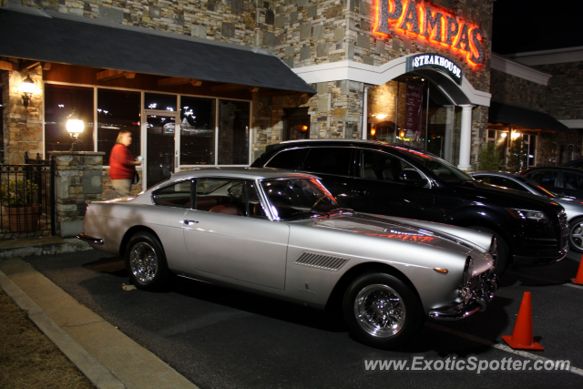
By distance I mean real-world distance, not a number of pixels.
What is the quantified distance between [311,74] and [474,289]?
1091cm

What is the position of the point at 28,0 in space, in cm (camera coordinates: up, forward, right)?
(455, 1123, -617)

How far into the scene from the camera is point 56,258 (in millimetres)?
7598

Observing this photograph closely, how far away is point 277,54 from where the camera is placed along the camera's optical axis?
50.8 feet

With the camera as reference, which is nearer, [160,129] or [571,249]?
[571,249]

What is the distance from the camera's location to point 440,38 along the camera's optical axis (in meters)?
16.2

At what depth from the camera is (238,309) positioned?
5.46 meters

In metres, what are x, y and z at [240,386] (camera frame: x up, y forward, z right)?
(-1.47, 3.65, -0.39)

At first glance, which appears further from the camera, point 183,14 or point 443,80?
point 443,80

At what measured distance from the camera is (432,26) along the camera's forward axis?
52.3ft

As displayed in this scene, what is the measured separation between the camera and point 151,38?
505 inches

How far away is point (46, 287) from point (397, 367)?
173 inches

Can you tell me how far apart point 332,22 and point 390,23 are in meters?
2.05

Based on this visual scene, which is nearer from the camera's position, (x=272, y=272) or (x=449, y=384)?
(x=449, y=384)

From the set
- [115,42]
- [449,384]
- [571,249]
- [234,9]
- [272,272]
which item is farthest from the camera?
[234,9]

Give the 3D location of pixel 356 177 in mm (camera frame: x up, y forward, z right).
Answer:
(276, 7629, 1038)

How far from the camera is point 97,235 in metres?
6.29

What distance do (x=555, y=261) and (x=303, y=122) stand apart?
31.1 ft

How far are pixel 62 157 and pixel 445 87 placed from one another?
13.4 metres

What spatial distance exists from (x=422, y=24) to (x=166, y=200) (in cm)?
1248

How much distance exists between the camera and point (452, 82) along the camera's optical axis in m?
16.6

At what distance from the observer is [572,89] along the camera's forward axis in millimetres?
26703

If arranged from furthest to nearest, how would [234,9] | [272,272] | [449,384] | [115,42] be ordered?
[234,9], [115,42], [272,272], [449,384]
